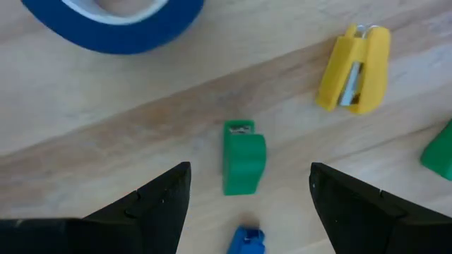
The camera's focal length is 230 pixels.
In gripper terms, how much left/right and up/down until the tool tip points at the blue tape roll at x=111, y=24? 1.9 in left, 2.5 in up
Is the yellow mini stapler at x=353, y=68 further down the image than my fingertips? no
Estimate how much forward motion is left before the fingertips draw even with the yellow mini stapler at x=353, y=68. approximately 0.6 in
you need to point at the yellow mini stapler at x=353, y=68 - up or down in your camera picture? up
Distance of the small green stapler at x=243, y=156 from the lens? approximately 4.2 in
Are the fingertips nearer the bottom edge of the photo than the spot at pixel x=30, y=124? yes
